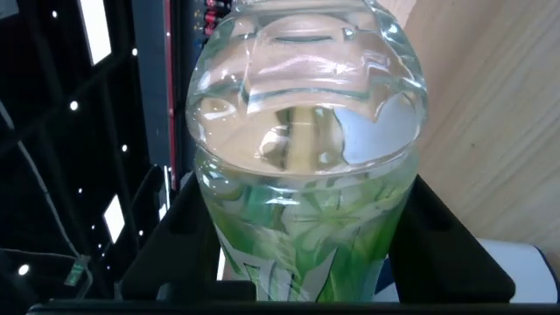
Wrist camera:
Question: Which has the lower depth value, point (173, 98) or point (444, 140)?
Answer: point (444, 140)

Question: Which has the lower depth value, point (548, 80) or point (444, 192)?
Answer: point (548, 80)

Question: Which has the lower depth value, point (535, 172) or point (456, 115)?
Answer: point (535, 172)

Question: I need to know: is point (488, 148) over 30 centimeters from the camera?
Answer: no

